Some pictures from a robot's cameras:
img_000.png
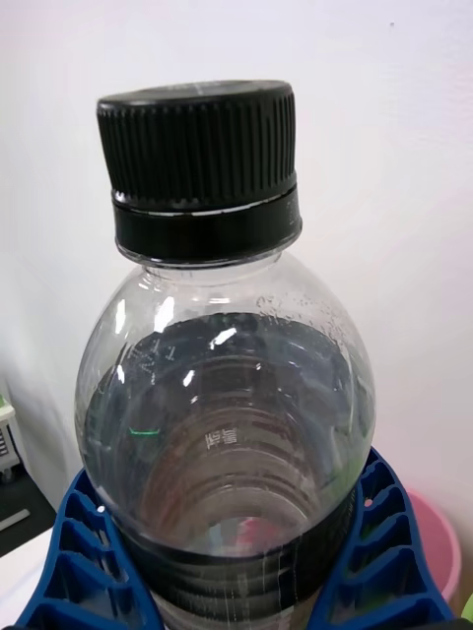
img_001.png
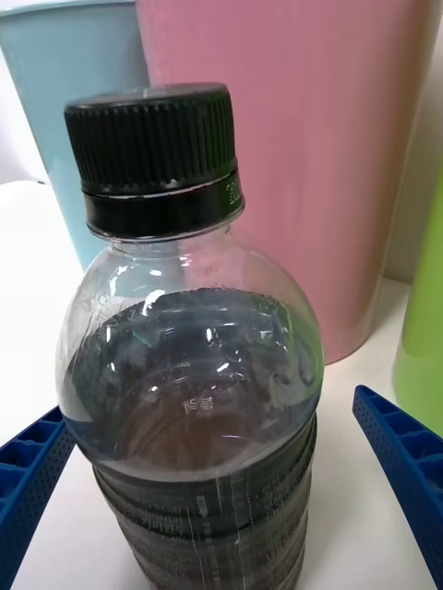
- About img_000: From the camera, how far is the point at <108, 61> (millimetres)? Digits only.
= 512
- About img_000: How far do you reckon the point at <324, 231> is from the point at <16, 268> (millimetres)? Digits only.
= 1138
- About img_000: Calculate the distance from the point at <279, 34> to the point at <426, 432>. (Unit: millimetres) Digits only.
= 350
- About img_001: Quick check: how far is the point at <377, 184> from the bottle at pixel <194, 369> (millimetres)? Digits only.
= 156
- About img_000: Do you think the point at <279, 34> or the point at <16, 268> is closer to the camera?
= point at <279, 34>
